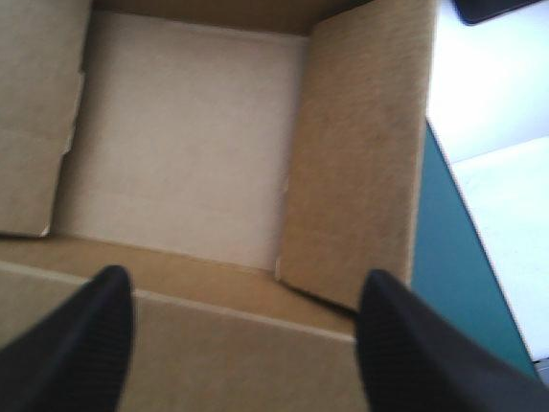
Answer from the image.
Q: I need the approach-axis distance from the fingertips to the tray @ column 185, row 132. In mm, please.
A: 237 millimeters forward.
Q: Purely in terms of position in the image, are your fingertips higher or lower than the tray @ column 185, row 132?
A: In the image, the fingertips appear lower than the tray @ column 185, row 132.
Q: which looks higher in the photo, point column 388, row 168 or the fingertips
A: In the photo, point column 388, row 168 appears higher than the fingertips.
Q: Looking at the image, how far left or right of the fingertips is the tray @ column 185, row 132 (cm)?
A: Best guess: 4.3 centimeters left.
